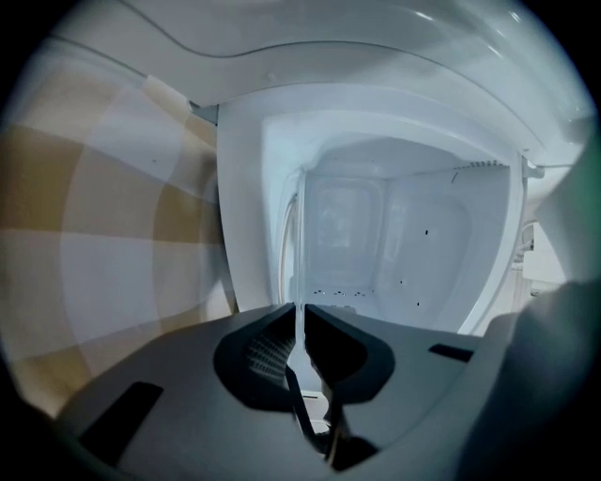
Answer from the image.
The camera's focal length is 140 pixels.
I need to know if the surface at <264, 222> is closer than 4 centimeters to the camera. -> No
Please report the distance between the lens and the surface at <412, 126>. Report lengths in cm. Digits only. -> 5.2
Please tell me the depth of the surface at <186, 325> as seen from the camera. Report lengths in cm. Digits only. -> 6.6
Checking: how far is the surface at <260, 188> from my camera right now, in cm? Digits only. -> 6.8
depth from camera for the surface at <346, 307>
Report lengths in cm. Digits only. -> 28.6
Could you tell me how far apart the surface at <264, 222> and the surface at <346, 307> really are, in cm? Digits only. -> 29.1
